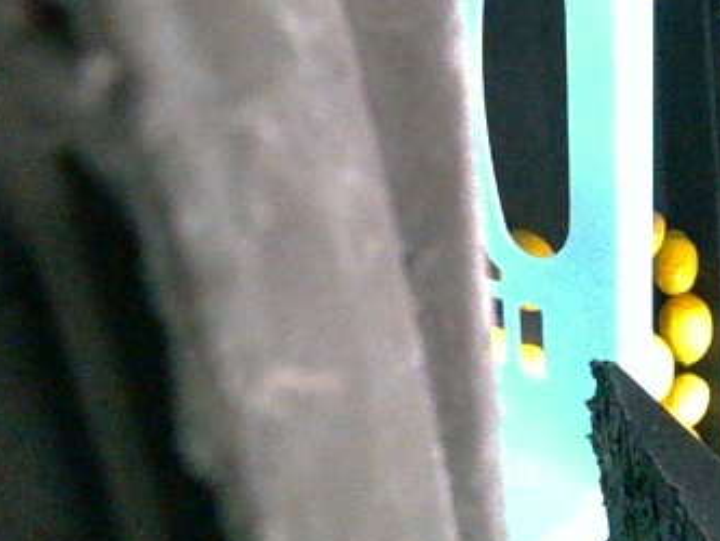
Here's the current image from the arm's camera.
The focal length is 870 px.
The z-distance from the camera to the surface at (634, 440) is 9.0cm.
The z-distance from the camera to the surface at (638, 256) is 26.0cm.
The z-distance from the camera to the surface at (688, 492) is 8.0cm.
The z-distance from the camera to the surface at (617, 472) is 9.5cm.
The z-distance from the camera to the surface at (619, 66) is 24.5cm.
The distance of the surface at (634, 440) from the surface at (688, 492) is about 1.0cm.
